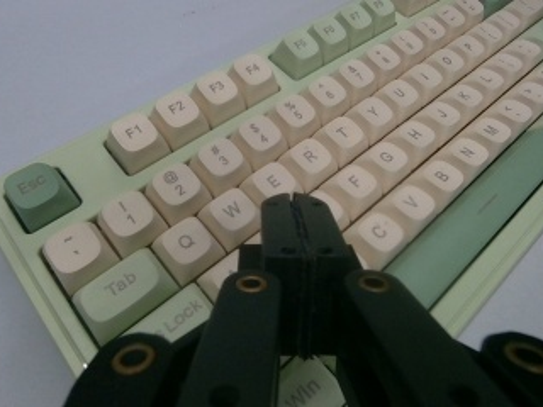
Is pixel (382, 155) at less than 8 cm from the camera? (yes/no) No.
What's the depth of the keyboard located at (367, 134) in this frame in centimetres? Round it. 15
is pixel (194, 46) nearer to camera compared to pixel (362, 173)
(yes/no) No.
Is pixel (438, 234) in excess of 20 cm from the lens? (yes/no) No.
Estimate the camera's range to pixel (117, 122). Give it in centimetres. Round it. 13
How far is pixel (148, 363) from me, looking through this camera in centimetres? Round it. 6
What's the distance between the keyboard located at (367, 134) and pixel (117, 122) in centimetres? Round it. 10
I'd like the distance from the camera to pixel (172, 104). Give it in centimetres. Round it. 14
